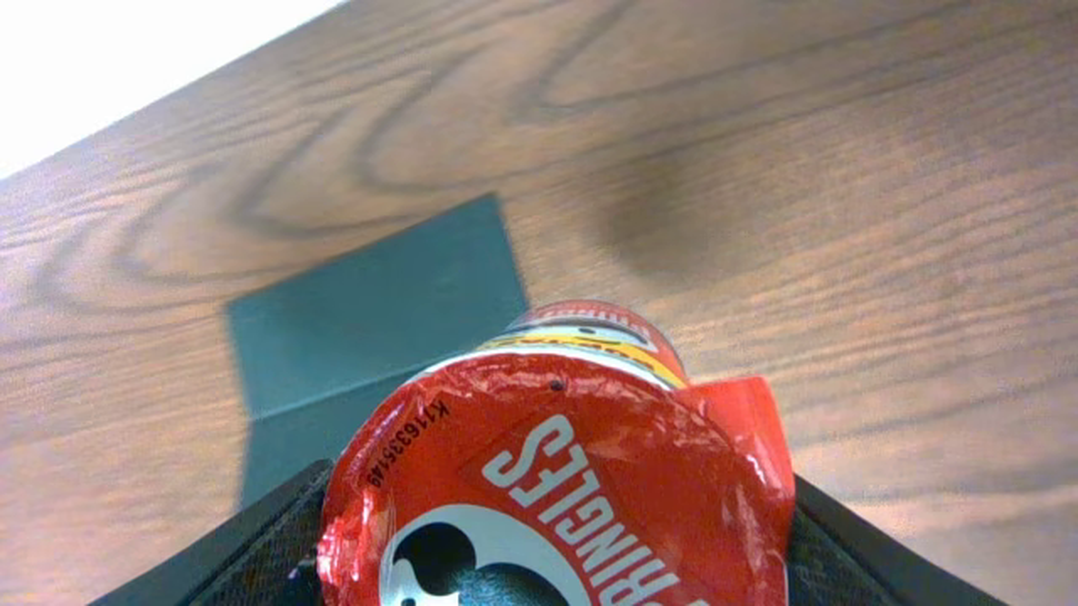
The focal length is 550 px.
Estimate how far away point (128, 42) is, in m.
0.351
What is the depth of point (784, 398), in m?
0.250
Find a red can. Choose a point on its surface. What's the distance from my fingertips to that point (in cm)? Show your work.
Where the fingertips would meet: pixel (532, 500), depth ≈ 9.5 cm
Red can: pixel (560, 478), depth ≈ 7.7 cm
Ahead = object depth − fingertip depth = 7.7 − 9.5 = -1.8 cm
Right of the fingertips ≈ 0.4 cm
Down from the fingertips ≈ -1.0 cm
Distance = √(ahead² + right² + down²) = √((-1.8)² + 0.4² + (-1.0)²) = 2.1 cm
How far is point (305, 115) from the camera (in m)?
0.335
